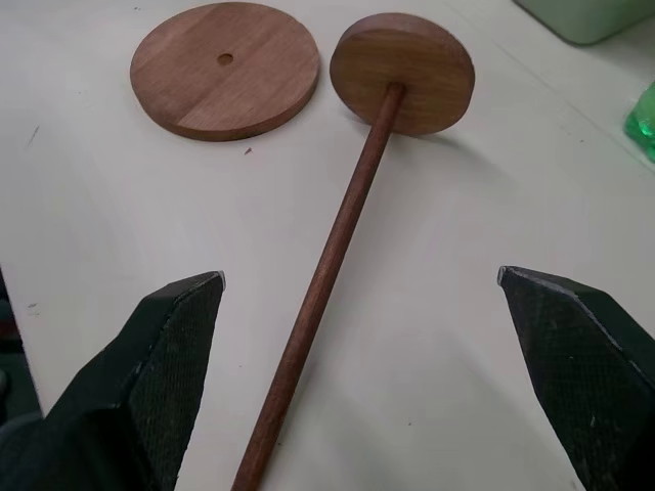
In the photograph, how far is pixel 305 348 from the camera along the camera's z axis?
0.18 metres

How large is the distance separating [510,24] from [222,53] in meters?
0.25

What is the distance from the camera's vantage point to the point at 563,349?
76mm

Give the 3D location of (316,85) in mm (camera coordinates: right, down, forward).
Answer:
(-4, -119, 299)

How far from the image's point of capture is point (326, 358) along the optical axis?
19.7 centimetres

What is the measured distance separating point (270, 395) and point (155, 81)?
0.772 ft

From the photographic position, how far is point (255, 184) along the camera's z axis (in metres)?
0.26

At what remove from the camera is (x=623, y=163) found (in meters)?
0.28

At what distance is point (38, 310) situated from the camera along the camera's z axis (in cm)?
22.0

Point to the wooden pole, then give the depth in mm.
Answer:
(328, 266), 188 mm

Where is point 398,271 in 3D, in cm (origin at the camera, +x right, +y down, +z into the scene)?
(4.2, 1.4, 22.1)

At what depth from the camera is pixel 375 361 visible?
0.20 meters

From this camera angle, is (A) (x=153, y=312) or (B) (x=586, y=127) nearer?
(A) (x=153, y=312)

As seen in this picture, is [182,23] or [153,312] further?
[182,23]

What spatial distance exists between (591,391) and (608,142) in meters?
0.30

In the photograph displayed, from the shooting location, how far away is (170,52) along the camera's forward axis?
0.985ft

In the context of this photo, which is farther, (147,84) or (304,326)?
(147,84)

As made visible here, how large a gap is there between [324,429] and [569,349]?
0.13m
